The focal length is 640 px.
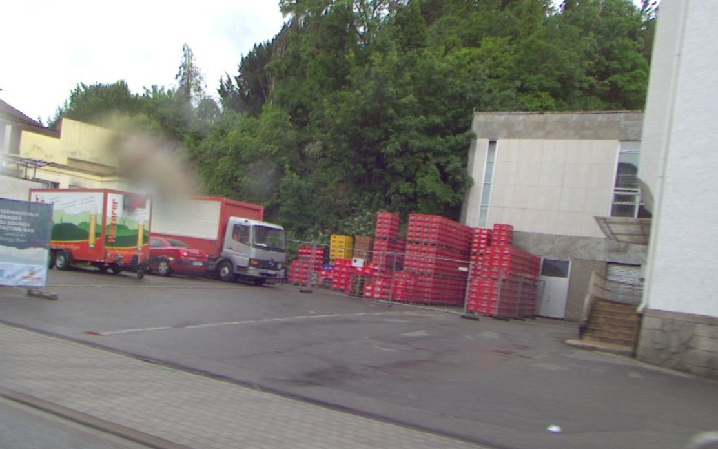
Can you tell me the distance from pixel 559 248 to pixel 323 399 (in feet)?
101

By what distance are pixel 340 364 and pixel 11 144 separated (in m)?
50.3

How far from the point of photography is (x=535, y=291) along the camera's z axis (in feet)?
118

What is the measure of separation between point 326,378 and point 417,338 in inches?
239

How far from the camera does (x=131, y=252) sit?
67.4 feet

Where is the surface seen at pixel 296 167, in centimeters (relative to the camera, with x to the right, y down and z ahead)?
(-413, -361, 4222)

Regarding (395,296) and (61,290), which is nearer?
(61,290)

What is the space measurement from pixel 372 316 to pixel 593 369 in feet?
25.9

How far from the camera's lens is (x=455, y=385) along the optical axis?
30.5 ft

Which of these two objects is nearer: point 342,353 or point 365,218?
point 342,353

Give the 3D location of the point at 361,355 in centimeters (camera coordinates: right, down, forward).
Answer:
(4, 220, 1104)

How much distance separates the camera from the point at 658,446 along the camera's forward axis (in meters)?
7.18

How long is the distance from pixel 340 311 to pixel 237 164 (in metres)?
27.4

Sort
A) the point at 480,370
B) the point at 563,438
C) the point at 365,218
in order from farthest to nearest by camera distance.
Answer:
the point at 365,218 → the point at 480,370 → the point at 563,438

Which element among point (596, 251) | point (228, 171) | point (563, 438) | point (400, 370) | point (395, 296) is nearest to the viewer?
point (563, 438)

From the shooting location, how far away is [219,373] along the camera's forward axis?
8323 mm

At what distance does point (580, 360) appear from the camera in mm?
14226

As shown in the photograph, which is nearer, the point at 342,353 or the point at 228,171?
the point at 342,353

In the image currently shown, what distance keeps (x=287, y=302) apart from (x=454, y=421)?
13.1m

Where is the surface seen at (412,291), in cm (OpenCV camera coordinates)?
(245, 303, 2999)

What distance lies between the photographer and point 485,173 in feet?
126

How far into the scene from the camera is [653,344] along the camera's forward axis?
15080mm

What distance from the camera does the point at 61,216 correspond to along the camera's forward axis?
67.8ft
